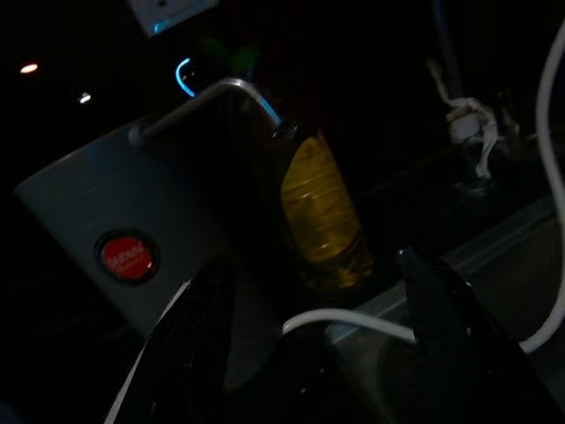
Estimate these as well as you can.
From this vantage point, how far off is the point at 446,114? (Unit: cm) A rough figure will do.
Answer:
41 centimeters.
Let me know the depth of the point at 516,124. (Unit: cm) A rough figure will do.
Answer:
37 centimeters.
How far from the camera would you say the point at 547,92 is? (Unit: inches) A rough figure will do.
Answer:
14 inches.
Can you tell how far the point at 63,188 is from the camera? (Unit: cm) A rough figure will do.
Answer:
25 centimeters.
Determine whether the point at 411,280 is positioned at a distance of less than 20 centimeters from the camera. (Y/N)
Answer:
Y.
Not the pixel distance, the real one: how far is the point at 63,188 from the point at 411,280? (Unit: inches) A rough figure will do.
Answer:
10 inches.
